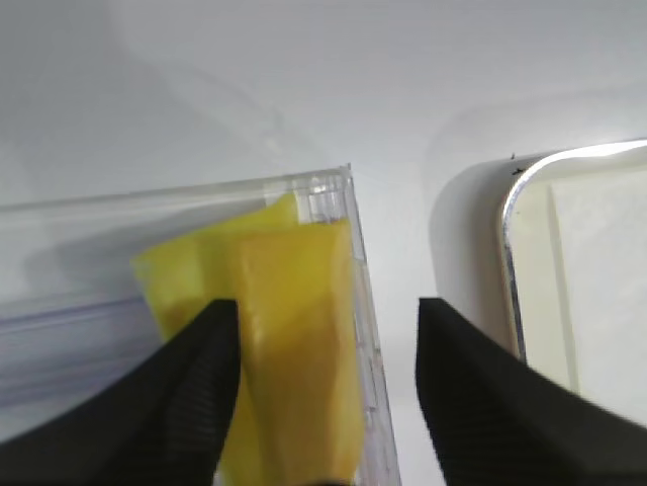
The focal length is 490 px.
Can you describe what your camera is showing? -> My two dark gripper fingers are over a white surface, with flat yellow pieces in a clear container and part of a pale, shiny-rimmed tray on the right.
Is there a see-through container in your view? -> Yes, there is.
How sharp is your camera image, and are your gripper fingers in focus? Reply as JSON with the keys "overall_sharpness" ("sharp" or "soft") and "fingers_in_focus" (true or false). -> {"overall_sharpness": "soft", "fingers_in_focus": false}
What left/right and up/down correction puts the orange-yellow cheese at x=294, y=305 dead ahead of the jaws (cm)? Return JSON. Count left and up as positive. -> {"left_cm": 0.9, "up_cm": 0.4}
